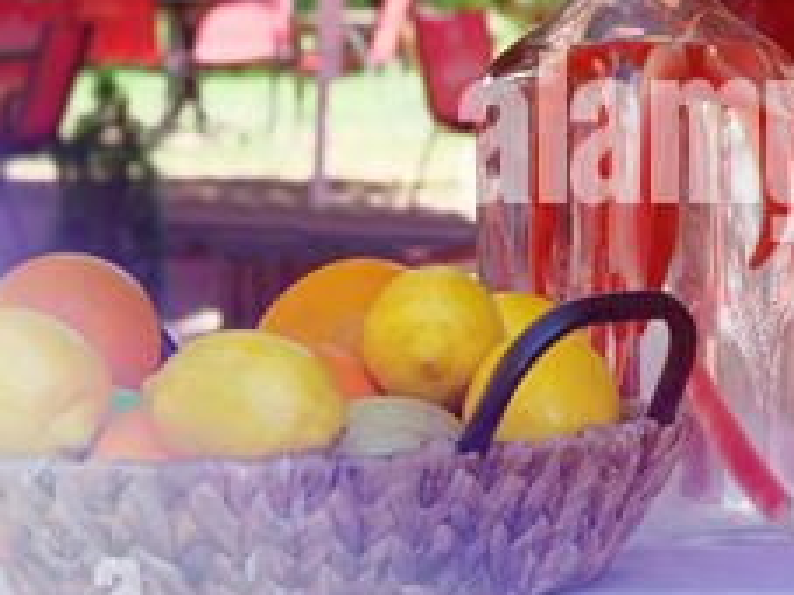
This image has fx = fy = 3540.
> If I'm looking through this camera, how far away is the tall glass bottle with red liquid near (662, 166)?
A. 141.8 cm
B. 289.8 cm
A. 141.8 cm
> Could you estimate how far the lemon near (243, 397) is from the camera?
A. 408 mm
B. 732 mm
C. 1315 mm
C. 1315 mm
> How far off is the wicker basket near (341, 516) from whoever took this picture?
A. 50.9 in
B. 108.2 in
A. 50.9 in
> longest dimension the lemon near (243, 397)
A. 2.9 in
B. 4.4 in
A. 2.9 in
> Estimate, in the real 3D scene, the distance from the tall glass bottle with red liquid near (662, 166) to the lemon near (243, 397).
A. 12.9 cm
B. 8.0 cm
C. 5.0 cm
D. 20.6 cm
D. 20.6 cm
